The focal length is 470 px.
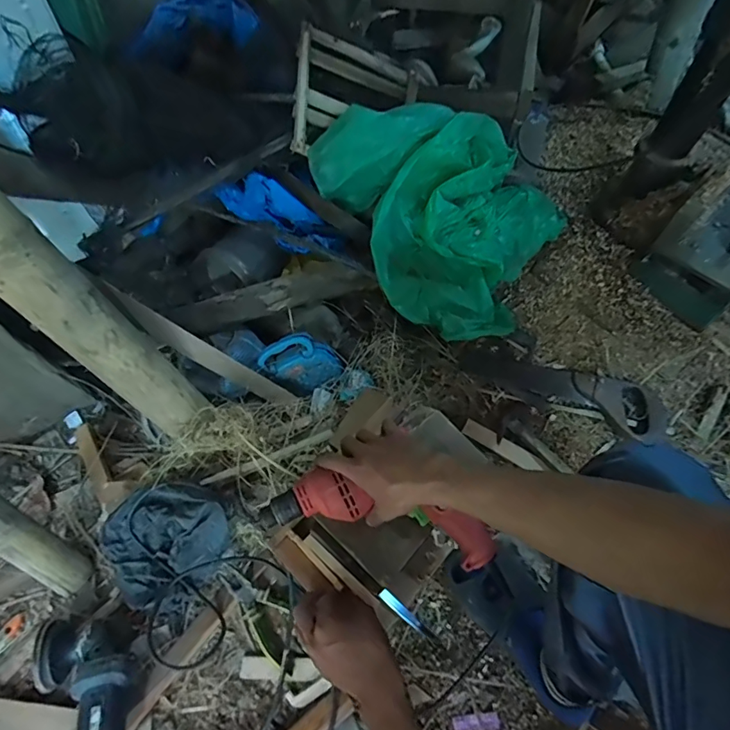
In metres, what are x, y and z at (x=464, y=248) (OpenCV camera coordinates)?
(0.157, -0.185, 0.741)

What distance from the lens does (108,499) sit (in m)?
0.784

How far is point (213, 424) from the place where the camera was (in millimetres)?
725

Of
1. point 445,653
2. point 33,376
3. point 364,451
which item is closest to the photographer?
point 364,451

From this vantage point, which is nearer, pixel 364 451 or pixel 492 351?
pixel 364 451

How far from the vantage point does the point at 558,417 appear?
808 mm

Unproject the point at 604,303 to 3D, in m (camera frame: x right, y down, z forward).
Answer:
(0.446, -0.115, 0.869)

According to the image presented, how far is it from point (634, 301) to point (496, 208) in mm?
310

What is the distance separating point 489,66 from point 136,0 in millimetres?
787

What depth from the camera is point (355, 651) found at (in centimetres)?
46.6

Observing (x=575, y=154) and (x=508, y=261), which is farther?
(x=575, y=154)

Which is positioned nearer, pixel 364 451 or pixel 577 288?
pixel 364 451

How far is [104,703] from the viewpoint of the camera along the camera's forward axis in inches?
24.26

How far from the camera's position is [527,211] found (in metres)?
0.813

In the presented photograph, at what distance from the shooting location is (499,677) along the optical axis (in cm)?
68.1

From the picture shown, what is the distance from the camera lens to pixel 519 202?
81.9 cm

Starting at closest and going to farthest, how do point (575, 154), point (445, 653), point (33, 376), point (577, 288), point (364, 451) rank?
point (364, 451) < point (445, 653) < point (33, 376) < point (577, 288) < point (575, 154)

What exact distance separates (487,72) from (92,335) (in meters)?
1.085

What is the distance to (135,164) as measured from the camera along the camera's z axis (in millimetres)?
714

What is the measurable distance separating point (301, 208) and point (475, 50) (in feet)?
2.263

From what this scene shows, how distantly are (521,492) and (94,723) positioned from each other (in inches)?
24.88

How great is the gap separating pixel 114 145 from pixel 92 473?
537mm

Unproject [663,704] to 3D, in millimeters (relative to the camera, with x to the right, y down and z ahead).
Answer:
(220, 251, 345)
